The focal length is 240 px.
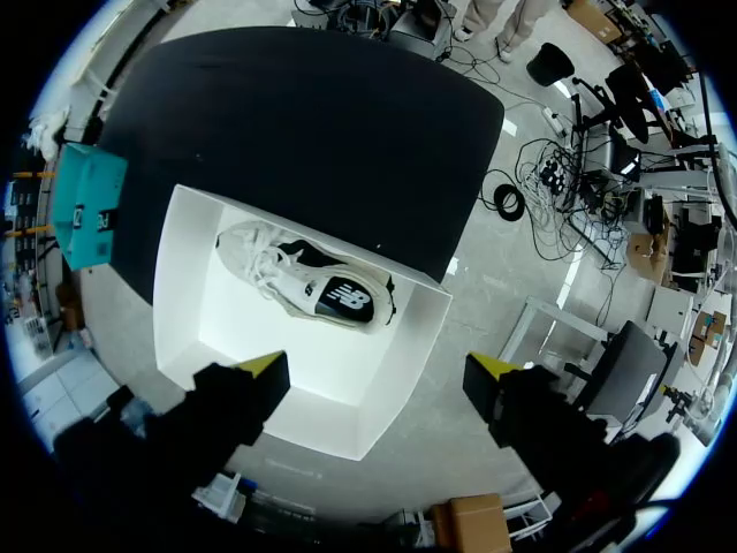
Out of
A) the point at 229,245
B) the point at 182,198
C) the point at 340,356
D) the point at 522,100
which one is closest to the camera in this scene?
the point at 182,198

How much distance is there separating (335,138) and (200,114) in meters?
0.316

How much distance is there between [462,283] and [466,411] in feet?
3.052

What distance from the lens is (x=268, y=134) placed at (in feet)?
1.137

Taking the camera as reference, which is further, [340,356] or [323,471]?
[323,471]

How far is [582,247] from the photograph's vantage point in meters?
1.197

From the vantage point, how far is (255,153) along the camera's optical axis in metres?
0.352

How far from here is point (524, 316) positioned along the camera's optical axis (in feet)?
4.042

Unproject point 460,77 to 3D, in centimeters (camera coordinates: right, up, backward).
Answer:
(16.6, 37.3, -33.5)

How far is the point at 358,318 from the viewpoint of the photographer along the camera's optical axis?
13.95 inches

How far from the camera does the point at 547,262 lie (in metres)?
1.211

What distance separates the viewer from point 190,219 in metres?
0.282

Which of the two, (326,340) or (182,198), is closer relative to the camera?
(182,198)

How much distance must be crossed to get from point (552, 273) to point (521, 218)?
435 millimetres

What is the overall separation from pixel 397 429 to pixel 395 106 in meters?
1.692

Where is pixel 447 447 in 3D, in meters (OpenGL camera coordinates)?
(0.565, -1.355, -1.439)

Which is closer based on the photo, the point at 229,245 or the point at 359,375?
the point at 229,245

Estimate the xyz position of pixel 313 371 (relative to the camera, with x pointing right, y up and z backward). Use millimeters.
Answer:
(-111, -185, -412)

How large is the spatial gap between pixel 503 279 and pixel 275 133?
4.204 ft

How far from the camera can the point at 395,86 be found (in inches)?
13.34

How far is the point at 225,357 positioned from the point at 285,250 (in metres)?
0.274

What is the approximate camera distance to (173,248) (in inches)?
10.31

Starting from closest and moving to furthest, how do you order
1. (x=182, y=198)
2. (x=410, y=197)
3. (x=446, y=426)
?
(x=182, y=198) → (x=410, y=197) → (x=446, y=426)
